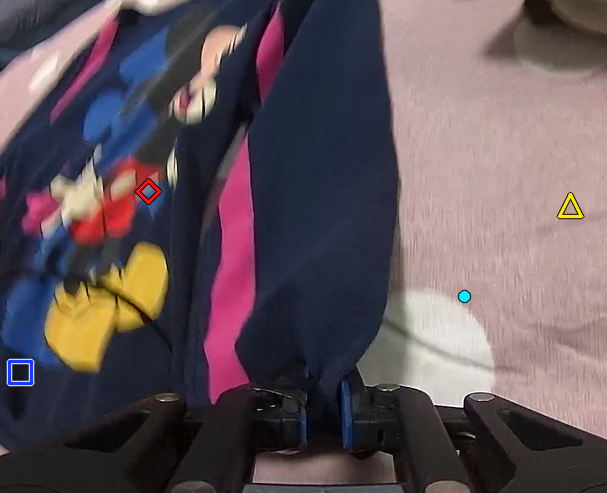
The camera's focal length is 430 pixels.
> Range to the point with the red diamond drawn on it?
10.3 inches
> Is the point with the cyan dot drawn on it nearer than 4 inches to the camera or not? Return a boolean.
False
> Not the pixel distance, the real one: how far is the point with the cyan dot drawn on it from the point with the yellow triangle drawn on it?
2.1 inches
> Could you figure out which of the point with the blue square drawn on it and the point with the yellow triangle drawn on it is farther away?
The point with the blue square drawn on it
